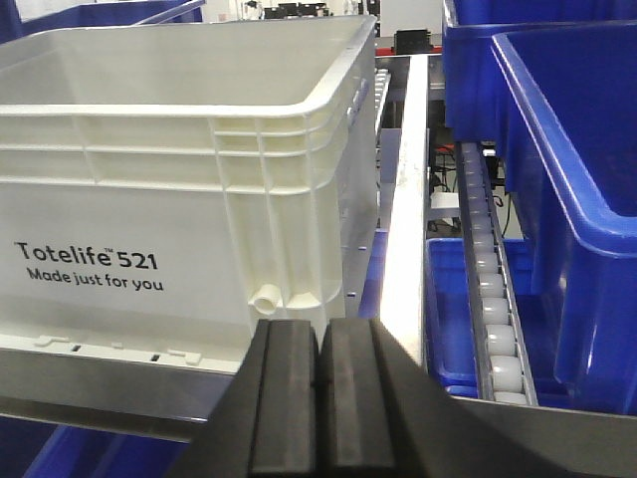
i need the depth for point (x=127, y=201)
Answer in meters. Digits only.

0.330

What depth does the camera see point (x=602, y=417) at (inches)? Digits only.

12.9

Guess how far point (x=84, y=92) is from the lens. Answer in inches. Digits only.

24.0

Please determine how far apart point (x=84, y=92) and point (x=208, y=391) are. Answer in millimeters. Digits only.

422

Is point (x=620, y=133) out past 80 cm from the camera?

no

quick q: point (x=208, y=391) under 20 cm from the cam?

no

